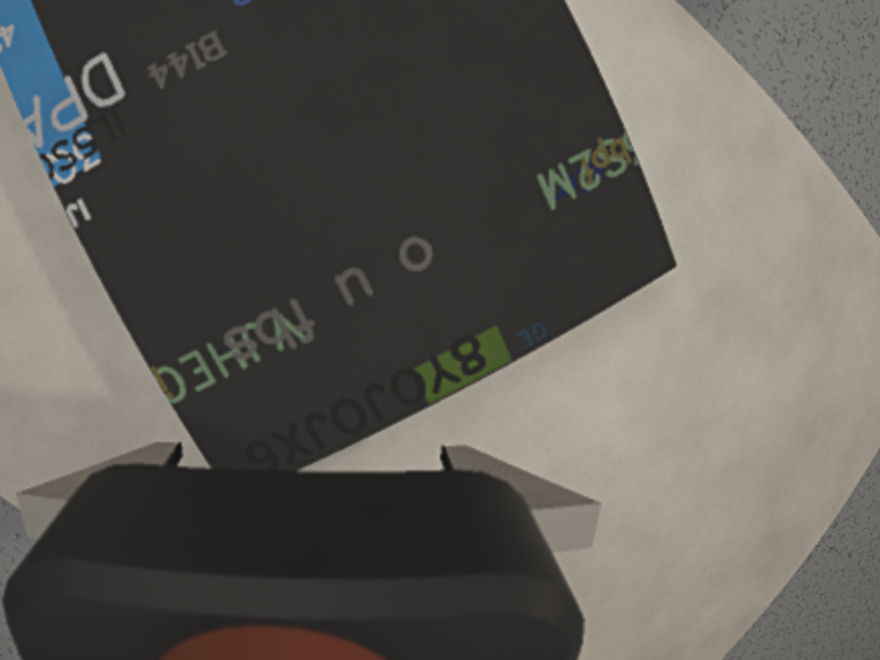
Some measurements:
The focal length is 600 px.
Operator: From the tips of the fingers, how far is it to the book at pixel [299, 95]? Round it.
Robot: 10 centimeters
